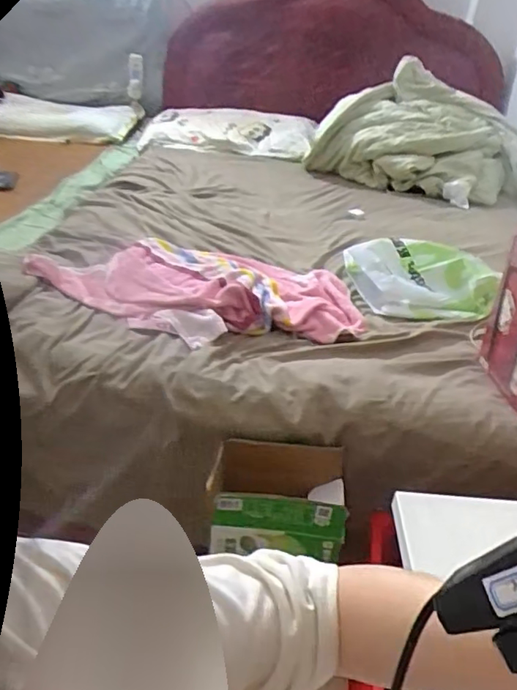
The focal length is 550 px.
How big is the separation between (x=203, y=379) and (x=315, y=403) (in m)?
0.178

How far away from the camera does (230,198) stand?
1713 millimetres

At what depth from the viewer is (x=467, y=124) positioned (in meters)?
1.775

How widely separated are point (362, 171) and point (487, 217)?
46.8 cm

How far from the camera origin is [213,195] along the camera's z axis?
5.650ft

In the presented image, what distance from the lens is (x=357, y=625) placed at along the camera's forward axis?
12.89 inches

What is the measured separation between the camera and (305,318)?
3.387ft

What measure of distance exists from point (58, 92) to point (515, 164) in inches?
80.30

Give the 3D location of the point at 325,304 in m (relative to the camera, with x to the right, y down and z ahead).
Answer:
(0.130, -0.079, 1.063)

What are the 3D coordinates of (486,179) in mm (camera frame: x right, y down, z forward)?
(703, -509, 1684)

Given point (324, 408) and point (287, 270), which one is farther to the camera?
point (287, 270)

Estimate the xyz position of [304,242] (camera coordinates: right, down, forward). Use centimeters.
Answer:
(12.2, -27.3, 146.0)

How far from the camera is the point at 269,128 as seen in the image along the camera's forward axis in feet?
7.104

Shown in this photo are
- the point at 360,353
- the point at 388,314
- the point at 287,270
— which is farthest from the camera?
the point at 287,270

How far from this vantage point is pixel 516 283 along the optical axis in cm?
88.3

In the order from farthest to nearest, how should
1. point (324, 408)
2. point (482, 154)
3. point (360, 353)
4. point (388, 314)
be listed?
point (482, 154), point (388, 314), point (360, 353), point (324, 408)

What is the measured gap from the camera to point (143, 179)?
1.784 metres

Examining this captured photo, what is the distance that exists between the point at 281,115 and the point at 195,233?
1.197m

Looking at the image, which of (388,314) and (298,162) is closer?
(388,314)

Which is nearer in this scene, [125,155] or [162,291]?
[162,291]

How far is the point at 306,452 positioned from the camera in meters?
0.820

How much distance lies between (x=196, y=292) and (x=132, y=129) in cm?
143.2

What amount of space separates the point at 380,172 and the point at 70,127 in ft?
4.094
